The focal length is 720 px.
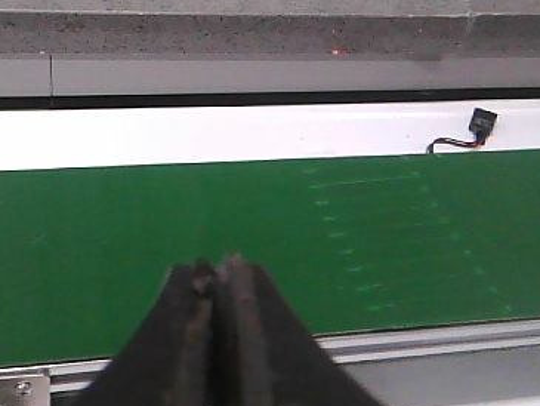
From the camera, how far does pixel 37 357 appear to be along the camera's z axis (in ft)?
1.138

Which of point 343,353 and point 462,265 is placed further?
point 462,265

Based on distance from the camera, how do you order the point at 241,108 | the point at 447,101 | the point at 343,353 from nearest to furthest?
the point at 343,353 → the point at 241,108 → the point at 447,101

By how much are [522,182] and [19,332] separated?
13.38 inches

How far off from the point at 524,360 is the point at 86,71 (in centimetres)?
40.4

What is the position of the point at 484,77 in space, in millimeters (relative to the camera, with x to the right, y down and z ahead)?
(211, -124, 730)

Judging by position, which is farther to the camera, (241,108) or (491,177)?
(241,108)

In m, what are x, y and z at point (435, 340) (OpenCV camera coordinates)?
(0.087, 0.072, 0.403)

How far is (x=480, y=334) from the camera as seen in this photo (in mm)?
407

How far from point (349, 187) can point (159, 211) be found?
0.128m

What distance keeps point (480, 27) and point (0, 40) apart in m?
0.423

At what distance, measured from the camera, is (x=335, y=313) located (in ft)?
1.298

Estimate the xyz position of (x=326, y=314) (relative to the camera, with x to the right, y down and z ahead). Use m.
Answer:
(0.029, 0.059, 0.395)

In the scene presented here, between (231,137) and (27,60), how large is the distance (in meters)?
0.185

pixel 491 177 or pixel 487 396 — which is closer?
pixel 487 396

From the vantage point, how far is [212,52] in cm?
62.2

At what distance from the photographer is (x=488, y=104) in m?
0.731

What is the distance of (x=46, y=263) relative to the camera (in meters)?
0.394

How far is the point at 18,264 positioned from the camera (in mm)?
391

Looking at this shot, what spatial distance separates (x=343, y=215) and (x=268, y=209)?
0.047 metres

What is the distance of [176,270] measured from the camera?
11.5 centimetres

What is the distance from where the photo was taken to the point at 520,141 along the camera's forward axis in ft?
2.249

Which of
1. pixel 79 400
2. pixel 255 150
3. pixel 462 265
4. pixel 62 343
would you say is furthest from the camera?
pixel 255 150
